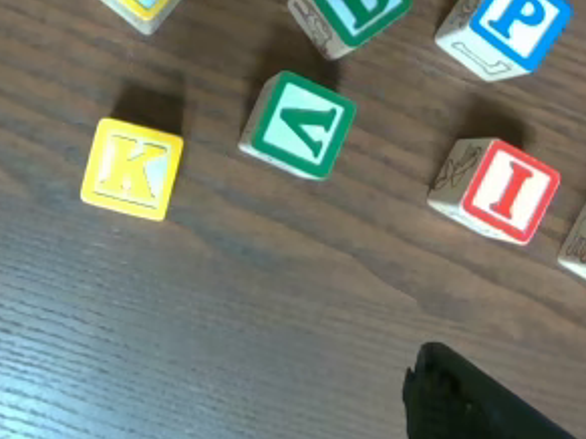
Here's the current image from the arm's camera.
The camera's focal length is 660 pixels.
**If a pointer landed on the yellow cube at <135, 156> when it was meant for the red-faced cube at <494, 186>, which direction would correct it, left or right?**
right

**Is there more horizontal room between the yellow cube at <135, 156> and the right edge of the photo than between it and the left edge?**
yes

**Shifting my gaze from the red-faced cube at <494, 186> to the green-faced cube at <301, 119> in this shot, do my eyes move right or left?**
left

